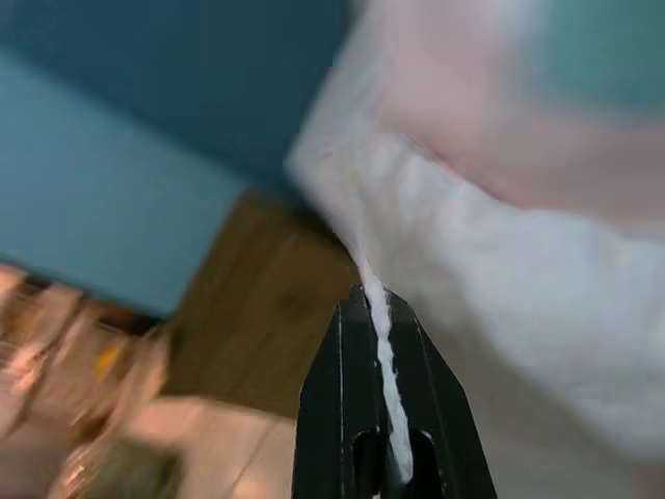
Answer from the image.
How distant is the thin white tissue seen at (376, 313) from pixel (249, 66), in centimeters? 85.2cm
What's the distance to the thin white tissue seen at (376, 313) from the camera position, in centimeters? 8.5cm
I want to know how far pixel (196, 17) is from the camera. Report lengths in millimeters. 804mm
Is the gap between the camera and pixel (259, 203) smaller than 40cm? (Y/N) N
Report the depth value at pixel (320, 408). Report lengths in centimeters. 6.9cm
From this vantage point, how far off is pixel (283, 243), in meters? 0.814m
